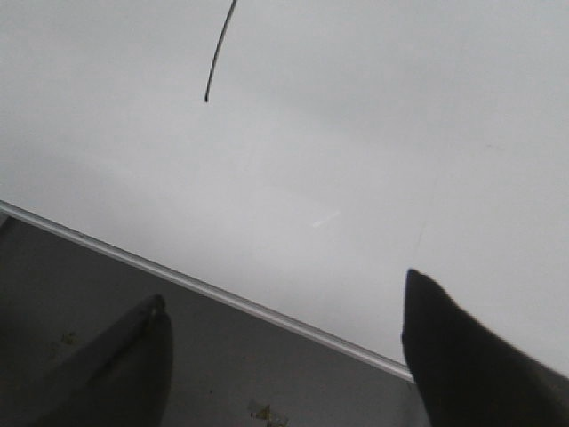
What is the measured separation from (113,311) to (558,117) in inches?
44.90

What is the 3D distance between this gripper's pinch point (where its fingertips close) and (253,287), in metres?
0.369

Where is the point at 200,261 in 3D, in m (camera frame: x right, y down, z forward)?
(-0.090, 0.065, 0.486)

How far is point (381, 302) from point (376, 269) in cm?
3.8

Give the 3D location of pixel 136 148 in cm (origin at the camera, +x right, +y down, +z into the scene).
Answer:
(-14.5, -5.5, 43.9)

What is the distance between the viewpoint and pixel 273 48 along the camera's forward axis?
34.8cm

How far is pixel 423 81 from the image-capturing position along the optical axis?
323mm

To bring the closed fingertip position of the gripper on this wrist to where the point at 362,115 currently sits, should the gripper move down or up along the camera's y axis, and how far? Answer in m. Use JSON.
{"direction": "up", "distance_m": 0.102}

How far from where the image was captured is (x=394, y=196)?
0.373 meters

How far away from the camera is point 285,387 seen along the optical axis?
1096 millimetres

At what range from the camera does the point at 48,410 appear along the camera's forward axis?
0.065 metres

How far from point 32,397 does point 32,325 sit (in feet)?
4.212

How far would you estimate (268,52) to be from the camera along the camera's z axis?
350 mm

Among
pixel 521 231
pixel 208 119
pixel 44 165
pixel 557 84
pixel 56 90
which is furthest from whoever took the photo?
pixel 44 165

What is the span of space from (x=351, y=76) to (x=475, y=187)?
0.429ft

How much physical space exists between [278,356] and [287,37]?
947 mm

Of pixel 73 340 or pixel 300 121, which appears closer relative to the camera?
pixel 300 121

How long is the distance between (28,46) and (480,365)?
47.7 cm

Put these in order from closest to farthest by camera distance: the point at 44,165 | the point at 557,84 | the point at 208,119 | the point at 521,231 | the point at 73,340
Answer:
1. the point at 557,84
2. the point at 521,231
3. the point at 208,119
4. the point at 44,165
5. the point at 73,340

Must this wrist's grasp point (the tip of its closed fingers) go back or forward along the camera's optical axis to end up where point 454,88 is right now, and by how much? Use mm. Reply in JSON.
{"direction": "forward", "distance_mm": 201}

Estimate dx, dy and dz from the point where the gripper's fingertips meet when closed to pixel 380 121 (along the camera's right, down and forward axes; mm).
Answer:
(75, -97, 231)

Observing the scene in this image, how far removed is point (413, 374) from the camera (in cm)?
11.0

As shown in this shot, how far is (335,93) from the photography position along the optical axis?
0.349 meters

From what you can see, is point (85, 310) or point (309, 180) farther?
point (85, 310)

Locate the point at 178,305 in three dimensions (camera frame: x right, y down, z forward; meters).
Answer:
(-0.280, 0.277, 1.189)

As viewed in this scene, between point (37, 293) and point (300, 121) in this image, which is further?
point (37, 293)

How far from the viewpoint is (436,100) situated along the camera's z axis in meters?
0.326
